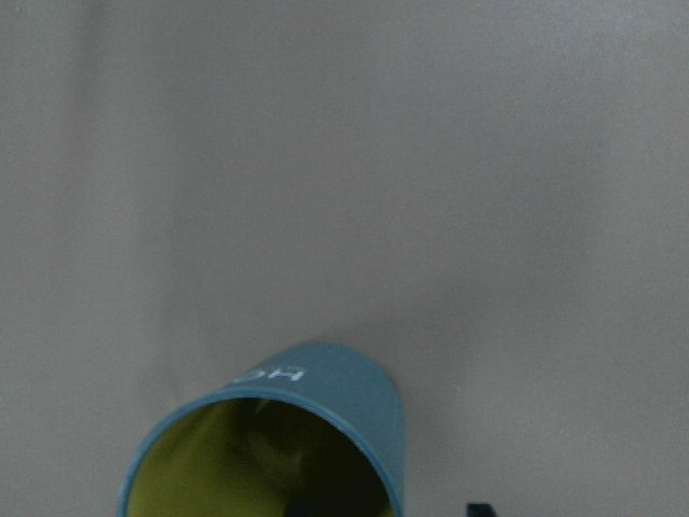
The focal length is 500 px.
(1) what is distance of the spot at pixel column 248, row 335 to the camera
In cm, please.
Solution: 23.9 cm from the camera.
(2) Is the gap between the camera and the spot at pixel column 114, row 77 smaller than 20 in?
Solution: yes
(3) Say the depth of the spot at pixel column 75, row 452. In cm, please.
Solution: Roughly 25.3 cm from the viewpoint.
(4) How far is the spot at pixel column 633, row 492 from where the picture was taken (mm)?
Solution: Approximately 216 mm.
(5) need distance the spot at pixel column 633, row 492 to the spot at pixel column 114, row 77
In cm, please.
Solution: It comes to 31.0 cm.
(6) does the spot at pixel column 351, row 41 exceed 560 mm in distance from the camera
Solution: no
